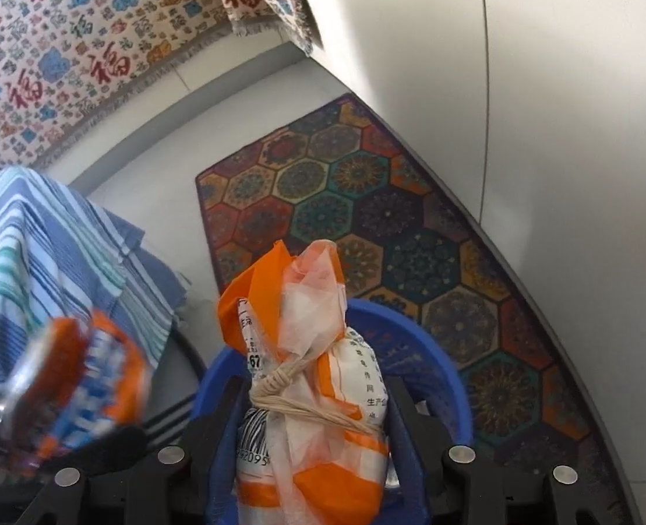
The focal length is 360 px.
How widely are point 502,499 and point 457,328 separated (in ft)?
1.667

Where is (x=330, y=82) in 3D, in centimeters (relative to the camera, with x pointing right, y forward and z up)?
(2.6, 96.5, 53.2)

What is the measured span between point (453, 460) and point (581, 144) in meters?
0.269

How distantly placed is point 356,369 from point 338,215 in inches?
24.16

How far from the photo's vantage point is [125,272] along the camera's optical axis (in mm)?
465

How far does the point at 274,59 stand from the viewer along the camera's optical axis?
1.017 m

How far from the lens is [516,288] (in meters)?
0.537

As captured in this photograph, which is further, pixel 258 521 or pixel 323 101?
pixel 323 101

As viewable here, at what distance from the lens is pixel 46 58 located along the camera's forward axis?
654 millimetres

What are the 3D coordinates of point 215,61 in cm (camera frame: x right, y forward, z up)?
(-31.7, 93.4, 61.8)

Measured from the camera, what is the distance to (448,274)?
23.02 inches

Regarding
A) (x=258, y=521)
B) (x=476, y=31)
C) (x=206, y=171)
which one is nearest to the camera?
(x=258, y=521)

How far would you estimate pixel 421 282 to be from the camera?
59.1 centimetres

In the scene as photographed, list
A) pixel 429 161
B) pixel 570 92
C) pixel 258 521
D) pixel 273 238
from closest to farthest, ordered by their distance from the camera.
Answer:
pixel 258 521, pixel 570 92, pixel 429 161, pixel 273 238

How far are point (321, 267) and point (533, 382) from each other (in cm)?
49.4

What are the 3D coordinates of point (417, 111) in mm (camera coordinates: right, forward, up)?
(144, 502, 232)

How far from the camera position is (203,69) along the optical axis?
3.075ft

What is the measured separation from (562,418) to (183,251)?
81.2 cm

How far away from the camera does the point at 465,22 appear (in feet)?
0.871

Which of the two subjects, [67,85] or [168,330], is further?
[67,85]

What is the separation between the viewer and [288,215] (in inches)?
29.16

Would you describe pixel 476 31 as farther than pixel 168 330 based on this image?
No
